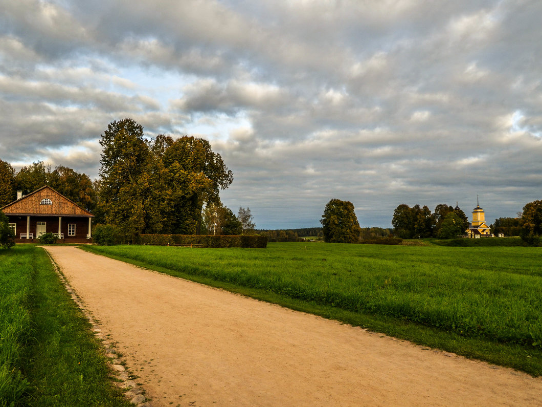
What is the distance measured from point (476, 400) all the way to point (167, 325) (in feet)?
16.9

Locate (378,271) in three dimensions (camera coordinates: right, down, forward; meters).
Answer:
(4.25, 2.71, 14.30)

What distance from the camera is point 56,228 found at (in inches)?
2007

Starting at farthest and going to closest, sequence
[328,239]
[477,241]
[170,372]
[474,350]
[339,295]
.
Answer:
[328,239] > [477,241] > [339,295] > [474,350] > [170,372]

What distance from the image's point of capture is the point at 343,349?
555 centimetres

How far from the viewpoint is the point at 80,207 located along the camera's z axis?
5163 centimetres

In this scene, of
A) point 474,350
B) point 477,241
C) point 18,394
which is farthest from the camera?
point 477,241

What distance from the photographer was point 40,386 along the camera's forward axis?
13.2 feet

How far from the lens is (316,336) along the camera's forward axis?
627cm

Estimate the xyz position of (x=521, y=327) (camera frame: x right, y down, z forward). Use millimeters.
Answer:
(4486, 2226, 6500)

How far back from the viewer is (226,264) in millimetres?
15970

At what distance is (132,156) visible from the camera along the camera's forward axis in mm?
44426

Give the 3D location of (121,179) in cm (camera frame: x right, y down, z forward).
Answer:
(-1840, -294, 4340)

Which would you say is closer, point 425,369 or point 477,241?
point 425,369

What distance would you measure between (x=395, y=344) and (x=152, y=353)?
390cm

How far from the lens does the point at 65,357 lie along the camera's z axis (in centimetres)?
493

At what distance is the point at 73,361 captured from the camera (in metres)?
4.76

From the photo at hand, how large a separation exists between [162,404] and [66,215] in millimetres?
53556

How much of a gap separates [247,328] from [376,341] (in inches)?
90.6

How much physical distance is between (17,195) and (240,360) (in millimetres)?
67808

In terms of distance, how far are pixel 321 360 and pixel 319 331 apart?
1598mm

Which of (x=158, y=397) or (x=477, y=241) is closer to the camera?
(x=158, y=397)

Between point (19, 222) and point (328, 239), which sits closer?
point (19, 222)
